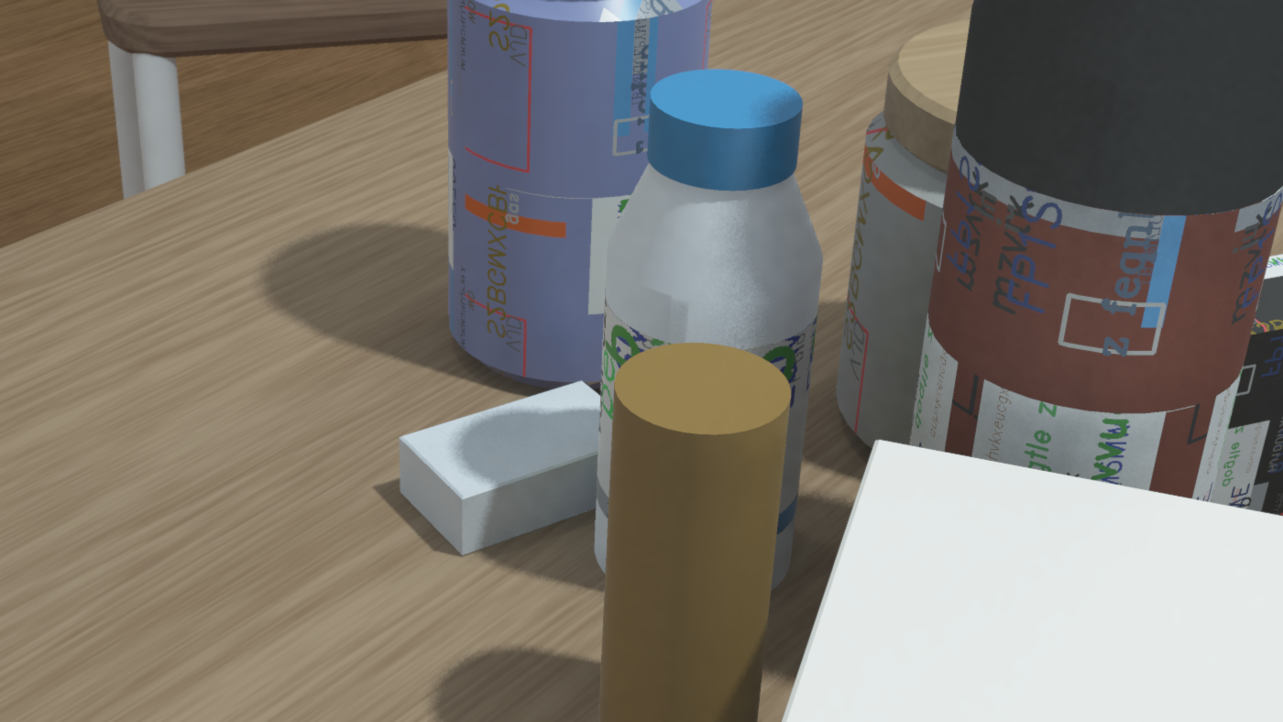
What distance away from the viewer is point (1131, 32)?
1.008 ft

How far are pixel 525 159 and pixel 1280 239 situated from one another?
260 millimetres

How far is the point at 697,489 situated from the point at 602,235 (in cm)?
14.0

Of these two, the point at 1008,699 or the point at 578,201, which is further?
the point at 578,201

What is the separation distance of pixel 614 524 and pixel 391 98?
332mm

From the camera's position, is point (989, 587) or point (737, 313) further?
point (737, 313)

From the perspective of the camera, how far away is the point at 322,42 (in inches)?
50.01

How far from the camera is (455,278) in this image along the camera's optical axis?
1.575ft

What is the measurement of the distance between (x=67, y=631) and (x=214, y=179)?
220mm

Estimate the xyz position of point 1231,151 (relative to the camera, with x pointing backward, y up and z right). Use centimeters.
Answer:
(-31.5, 3.5, 9.9)

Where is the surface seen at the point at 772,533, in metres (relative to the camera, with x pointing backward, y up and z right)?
(-0.341, -0.031, 0.024)

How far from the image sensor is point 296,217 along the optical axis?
0.559 metres

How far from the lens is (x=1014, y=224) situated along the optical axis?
331mm

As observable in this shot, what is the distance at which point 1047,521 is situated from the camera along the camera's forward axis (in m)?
0.317

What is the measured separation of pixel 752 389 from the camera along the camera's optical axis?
33.3 cm

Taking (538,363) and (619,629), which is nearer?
(619,629)

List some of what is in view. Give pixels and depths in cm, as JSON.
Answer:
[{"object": "block", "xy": [506, 467], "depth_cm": 42.1}]

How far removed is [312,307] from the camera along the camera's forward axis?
51.3 cm
